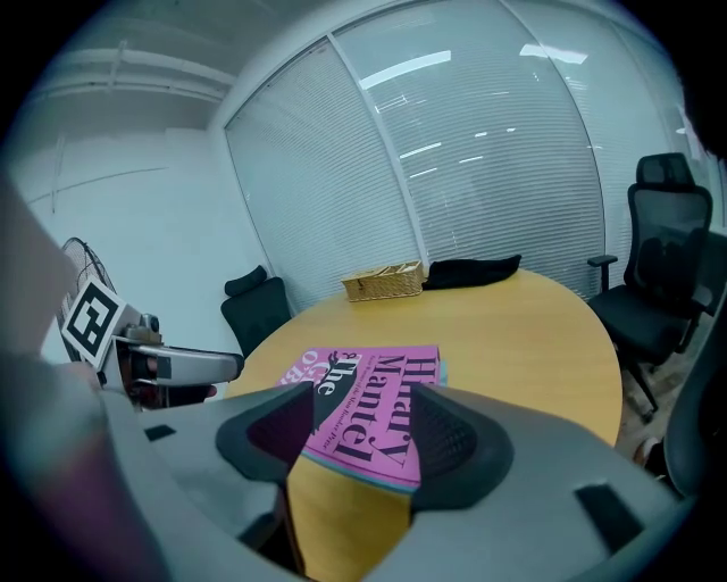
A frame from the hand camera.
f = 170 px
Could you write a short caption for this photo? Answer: A gripper reaches toward a pink Hilary Mantel book on a table in an office meeting room.
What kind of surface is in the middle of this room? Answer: A rounded, light wood-look tabletop
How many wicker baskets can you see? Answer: Just one
Tell me the distance from the viewpoint to the pink book near column 386, row 382. Report lengths in meters. Answer: About 0.185 metres.
